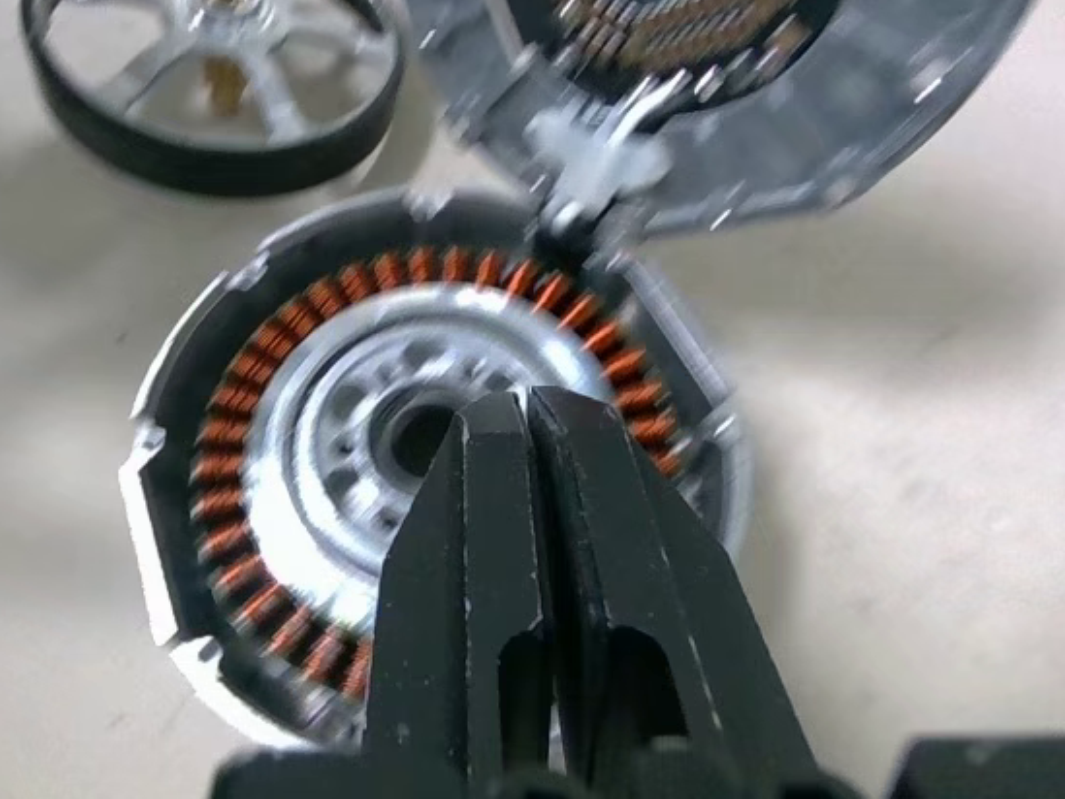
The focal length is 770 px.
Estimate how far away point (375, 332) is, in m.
0.13
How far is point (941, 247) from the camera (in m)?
0.16
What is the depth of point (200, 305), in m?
0.13
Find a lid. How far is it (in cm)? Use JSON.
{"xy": [679, 47], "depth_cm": 11.5}
